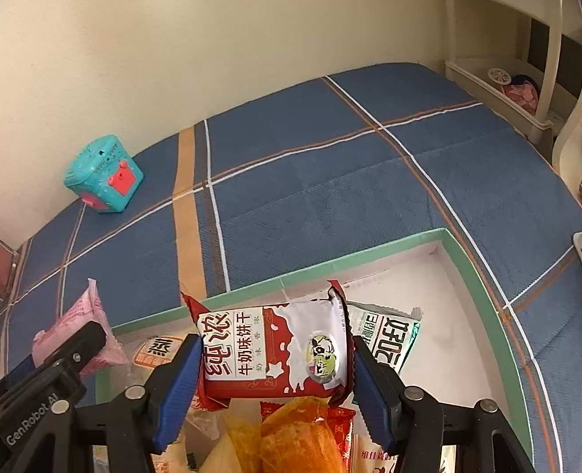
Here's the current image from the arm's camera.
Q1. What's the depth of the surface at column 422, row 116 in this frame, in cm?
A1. Looking through the camera, the surface at column 422, row 116 is about 28.7 cm away.

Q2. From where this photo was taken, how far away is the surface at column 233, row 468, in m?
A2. The distance between the lens and the surface at column 233, row 468 is 0.107 m.

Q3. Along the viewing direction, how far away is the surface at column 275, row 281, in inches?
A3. The surface at column 275, row 281 lies at roughly 7.1 in from the camera.

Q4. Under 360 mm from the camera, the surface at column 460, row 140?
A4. yes

